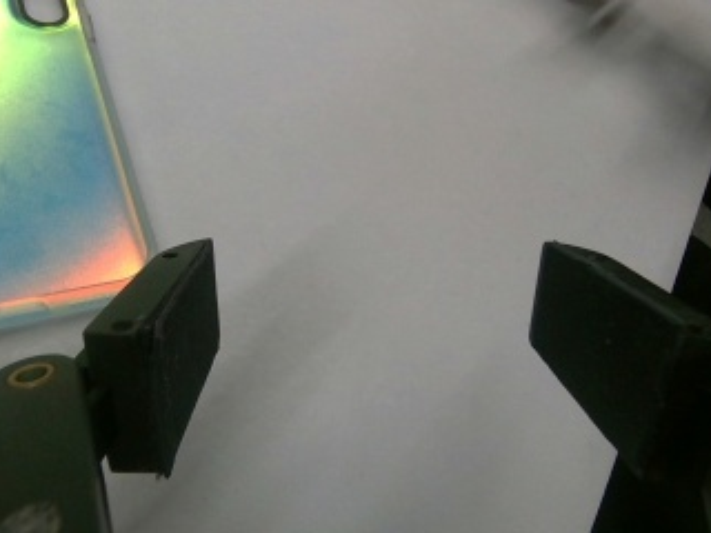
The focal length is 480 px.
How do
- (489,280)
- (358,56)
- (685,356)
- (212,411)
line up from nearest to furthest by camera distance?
(685,356), (212,411), (489,280), (358,56)

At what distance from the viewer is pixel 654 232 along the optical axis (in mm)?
258

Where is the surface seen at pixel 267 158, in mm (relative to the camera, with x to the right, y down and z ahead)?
(-33, -41, 181)

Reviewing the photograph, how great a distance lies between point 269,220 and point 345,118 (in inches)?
2.62

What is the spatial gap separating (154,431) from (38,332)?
0.078m

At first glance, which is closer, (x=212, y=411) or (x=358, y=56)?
(x=212, y=411)

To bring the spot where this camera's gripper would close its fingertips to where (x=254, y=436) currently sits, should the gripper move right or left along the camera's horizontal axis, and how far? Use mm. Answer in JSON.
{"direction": "left", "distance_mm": 31}

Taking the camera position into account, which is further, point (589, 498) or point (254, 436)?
point (589, 498)

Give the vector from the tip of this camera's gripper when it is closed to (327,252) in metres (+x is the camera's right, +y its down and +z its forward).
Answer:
(-0.013, -0.007, 0.059)

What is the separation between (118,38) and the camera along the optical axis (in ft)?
0.589

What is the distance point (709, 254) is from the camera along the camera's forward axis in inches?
11.04

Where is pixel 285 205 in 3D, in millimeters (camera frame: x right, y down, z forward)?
(-26, -22, 174)

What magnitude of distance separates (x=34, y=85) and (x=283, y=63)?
97mm

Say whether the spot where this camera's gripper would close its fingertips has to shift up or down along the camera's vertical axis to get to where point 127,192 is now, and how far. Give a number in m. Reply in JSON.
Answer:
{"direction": "up", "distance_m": 0.026}

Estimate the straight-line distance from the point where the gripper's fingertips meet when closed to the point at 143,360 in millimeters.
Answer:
58

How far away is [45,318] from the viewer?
0.408 feet

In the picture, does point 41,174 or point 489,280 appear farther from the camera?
point 489,280

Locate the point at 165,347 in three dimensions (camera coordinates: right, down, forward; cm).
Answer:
(-2.8, 1.2, 7.0)

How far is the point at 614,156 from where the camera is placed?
27.7cm

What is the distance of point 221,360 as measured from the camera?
13.8 cm

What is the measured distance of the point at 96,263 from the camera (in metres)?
0.137

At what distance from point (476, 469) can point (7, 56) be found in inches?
8.19

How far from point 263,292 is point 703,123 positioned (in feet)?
1.116

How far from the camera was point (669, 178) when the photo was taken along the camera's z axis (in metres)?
0.289

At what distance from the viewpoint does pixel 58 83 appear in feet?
0.525

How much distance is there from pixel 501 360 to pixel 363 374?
0.185ft

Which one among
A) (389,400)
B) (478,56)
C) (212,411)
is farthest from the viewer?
(478,56)
